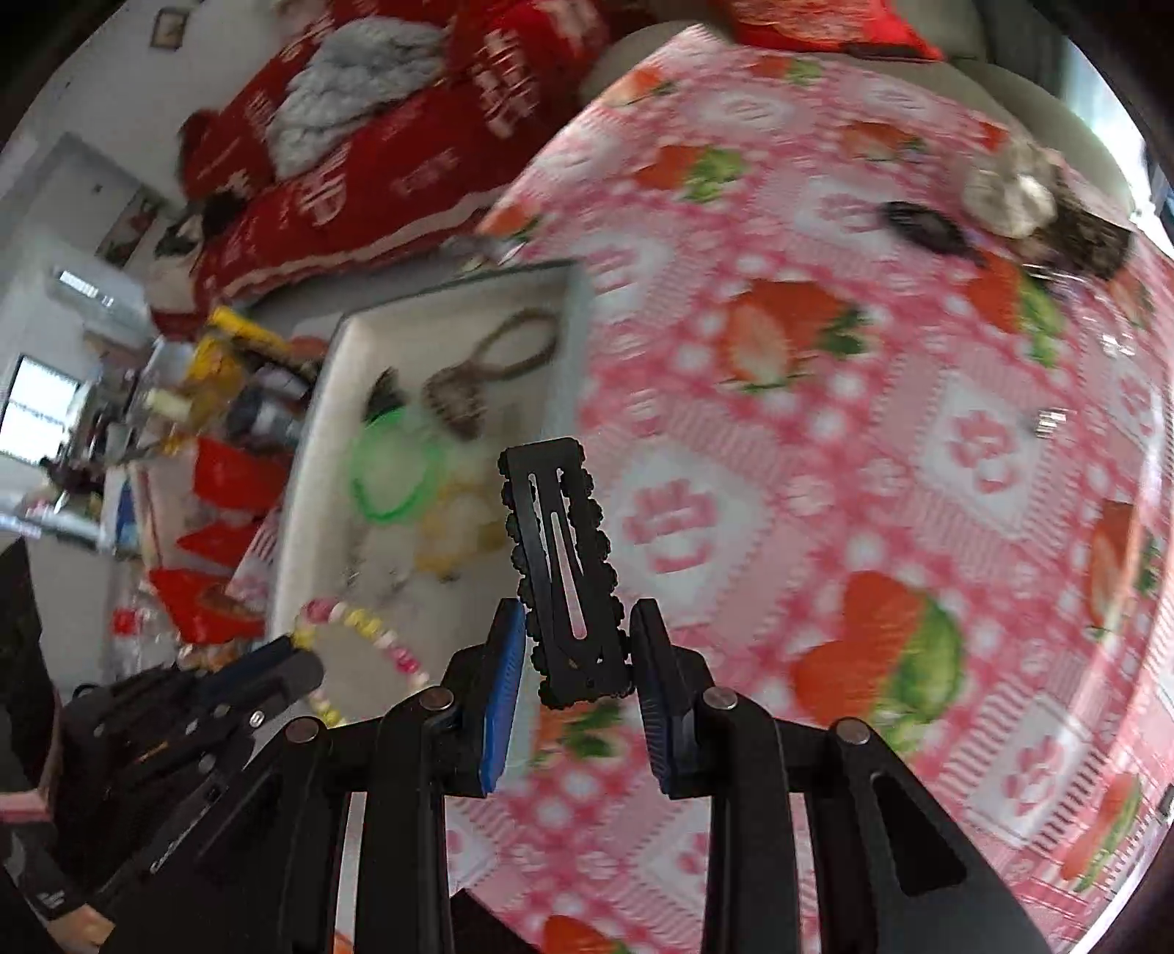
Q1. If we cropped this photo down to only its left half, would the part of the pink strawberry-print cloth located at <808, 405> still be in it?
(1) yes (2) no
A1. 2

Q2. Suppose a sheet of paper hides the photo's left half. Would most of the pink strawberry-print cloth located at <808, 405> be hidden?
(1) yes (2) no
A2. 2

